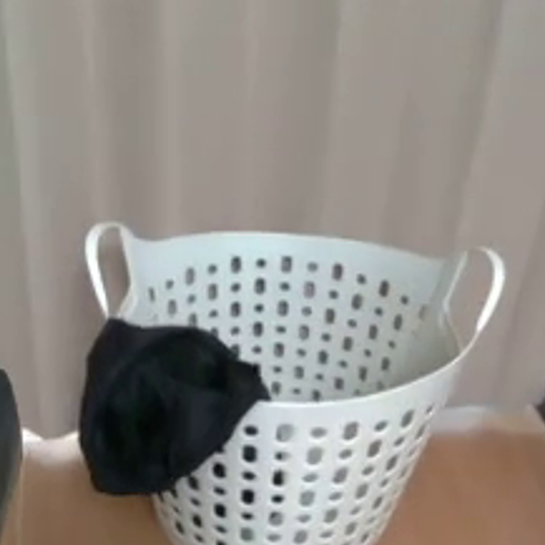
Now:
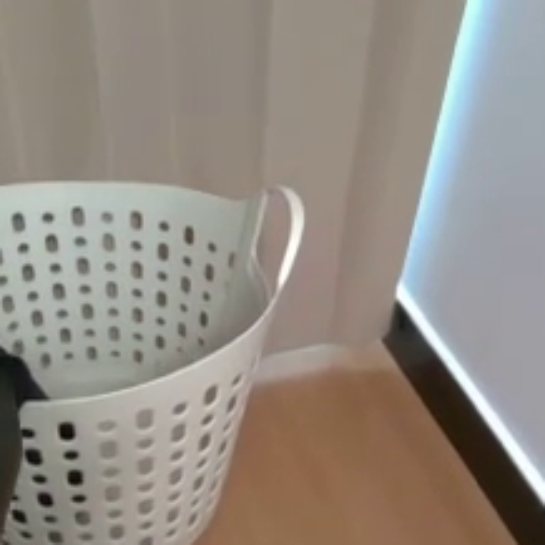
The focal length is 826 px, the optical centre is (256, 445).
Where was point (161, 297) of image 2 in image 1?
[348, 342]
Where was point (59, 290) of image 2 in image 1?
[258, 327]
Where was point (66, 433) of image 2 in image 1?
[283, 434]
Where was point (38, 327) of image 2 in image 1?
hidden
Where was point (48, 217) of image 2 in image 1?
[261, 262]
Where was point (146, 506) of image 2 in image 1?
[332, 515]
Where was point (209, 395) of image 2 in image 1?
[406, 418]
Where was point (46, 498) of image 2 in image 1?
[249, 495]
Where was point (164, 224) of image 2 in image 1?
[362, 277]
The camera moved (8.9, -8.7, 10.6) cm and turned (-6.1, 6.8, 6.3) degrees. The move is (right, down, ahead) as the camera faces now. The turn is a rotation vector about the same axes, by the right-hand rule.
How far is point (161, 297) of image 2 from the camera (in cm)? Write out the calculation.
In image 1: (348, 342)
Lens distortion: small
Corrected for the turn = (348, 342) rotated by (6.1, -6.8, -6.3) degrees = (234, 248)
Parallax in x = 234 - 161 = 73 px
Pixels from centre = 234 - 256 = -22 px
Depth = (focal length · move right - pixels from centre · move ahead) / parallax = (826 · 8.9 - (-22) · 10.6) / 73 = (7351.4 - (-233.2)) / 73 = 7584.6 / 73 = 103.9 cm
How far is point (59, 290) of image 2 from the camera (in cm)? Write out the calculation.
In image 1: (258, 327)
Lens distortion: small
Corrected for the turn = (258, 327) rotated by (6.1, -6.8, -6.3) degrees = (140, 240)
Parallax in x = 140 - 59 = 81 px
Pixels from centre = 140 - 256 = -116 px
Depth = (focal length · move right - pixels from centre · move ahead) / parallax = (826 · 8.9 - (-116) · 10.6) / 81 = (7351.4 - (-1229.6)) / 81 = 8581 / 81 = 105.9 cm
